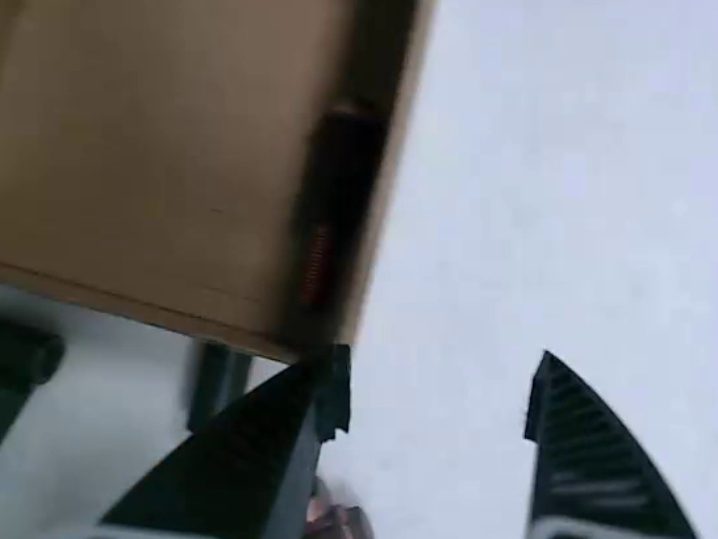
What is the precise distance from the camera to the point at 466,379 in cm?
21.4

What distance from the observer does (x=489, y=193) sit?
21.9 centimetres

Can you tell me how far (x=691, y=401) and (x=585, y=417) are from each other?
0.447 ft

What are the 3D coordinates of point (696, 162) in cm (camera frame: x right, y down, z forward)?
(12.6, -4.0, 21.8)

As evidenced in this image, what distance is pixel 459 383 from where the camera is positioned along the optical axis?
0.214 m

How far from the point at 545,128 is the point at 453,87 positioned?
38 millimetres

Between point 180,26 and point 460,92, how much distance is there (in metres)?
0.106

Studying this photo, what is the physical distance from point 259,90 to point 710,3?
174mm

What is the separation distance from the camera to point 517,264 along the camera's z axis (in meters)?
0.217

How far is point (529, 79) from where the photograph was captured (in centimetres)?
22.2

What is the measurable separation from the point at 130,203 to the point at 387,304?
99 mm

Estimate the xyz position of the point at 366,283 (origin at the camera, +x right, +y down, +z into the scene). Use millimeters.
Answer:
(2, 4, 164)

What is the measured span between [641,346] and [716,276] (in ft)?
0.127

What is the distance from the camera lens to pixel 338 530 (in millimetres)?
197

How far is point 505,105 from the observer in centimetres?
22.1

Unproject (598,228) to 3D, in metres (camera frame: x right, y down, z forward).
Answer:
(0.089, -0.015, 0.217)

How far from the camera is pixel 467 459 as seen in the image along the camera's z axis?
0.696 feet

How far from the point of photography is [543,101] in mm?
221
